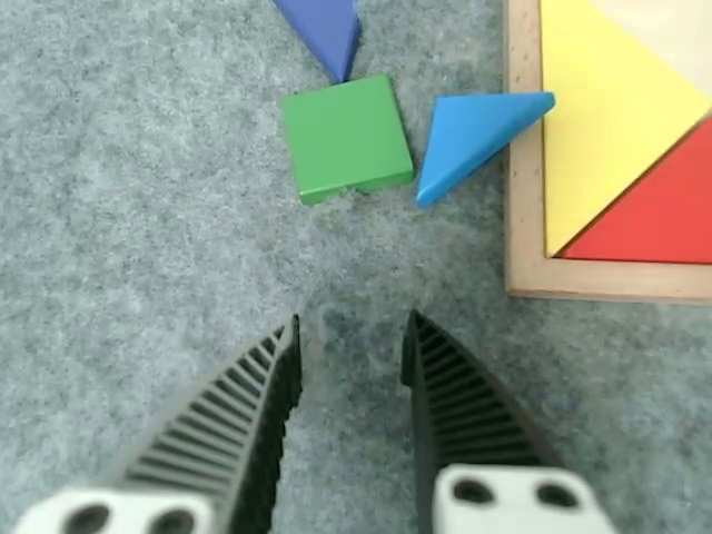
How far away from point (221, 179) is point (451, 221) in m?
0.076

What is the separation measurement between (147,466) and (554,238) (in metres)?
0.116

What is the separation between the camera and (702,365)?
0.463ft

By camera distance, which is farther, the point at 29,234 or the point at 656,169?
the point at 29,234

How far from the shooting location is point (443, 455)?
8.6cm

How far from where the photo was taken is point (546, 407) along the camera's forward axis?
0.142m

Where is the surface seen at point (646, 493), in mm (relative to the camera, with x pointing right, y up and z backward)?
(79, -61, -135)

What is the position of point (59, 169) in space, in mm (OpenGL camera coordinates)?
(-100, 33, -171)

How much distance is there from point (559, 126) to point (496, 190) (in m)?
0.025

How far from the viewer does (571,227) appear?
14.3 cm

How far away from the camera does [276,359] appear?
0.363ft

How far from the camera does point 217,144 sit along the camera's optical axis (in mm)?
169

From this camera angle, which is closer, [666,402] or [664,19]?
[666,402]

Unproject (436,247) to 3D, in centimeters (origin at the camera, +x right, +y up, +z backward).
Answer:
(2.5, 0.6, -15.4)

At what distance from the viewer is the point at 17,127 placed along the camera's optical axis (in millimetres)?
175

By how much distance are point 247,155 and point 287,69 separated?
1.32 inches

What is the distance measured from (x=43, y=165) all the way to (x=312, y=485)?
5.43 inches

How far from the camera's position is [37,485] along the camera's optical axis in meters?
0.150

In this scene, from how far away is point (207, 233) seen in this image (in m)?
0.162

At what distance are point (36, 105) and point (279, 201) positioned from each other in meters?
0.096
